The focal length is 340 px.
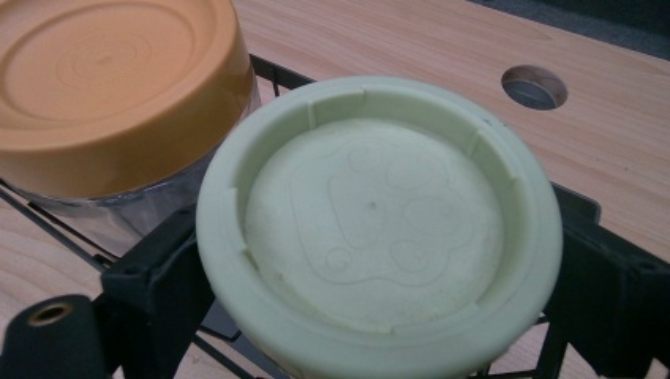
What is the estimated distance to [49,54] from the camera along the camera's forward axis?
98mm

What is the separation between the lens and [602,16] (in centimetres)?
132.5

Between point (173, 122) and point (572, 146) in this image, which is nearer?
point (173, 122)

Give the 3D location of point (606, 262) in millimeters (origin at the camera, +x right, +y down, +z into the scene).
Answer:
(51, 14, 64)

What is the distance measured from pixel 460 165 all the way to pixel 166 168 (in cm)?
7.2

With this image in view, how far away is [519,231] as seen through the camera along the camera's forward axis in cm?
6.8

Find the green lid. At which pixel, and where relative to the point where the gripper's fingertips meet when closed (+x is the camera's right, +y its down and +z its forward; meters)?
[372,213], offset (-0.001, -0.001, -0.036)

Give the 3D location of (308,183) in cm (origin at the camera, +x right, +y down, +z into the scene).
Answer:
(-0.6, -0.1, 8.0)

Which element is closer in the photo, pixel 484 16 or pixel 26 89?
pixel 26 89

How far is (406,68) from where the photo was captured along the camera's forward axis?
11.02 inches

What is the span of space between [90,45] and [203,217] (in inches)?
2.95

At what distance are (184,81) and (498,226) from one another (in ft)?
0.260

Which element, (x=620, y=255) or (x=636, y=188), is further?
(x=636, y=188)

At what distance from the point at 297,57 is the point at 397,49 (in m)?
0.085

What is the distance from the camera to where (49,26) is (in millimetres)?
103

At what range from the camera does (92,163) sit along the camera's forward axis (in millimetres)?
76

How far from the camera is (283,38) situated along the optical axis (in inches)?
11.82

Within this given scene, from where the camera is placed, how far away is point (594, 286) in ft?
0.217
